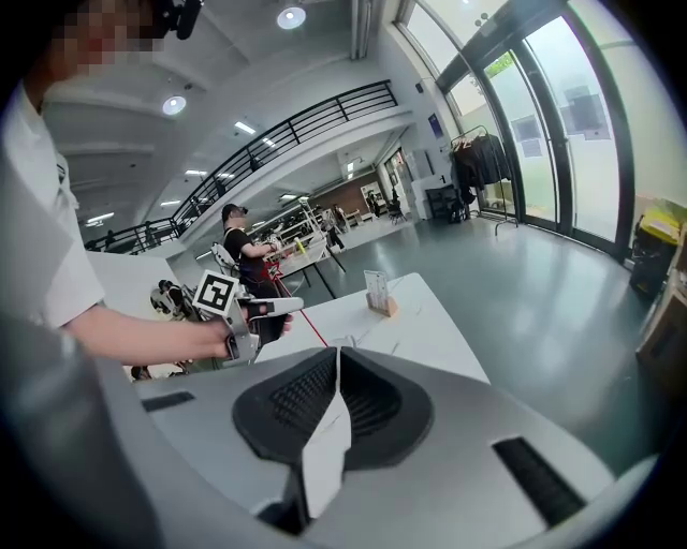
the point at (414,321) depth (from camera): 1.5 ft
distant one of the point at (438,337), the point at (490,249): the point at (490,249)
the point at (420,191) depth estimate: 11.7 ft
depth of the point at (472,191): 7.7 ft
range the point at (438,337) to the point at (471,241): 8.1 ft
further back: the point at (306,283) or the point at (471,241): the point at (306,283)
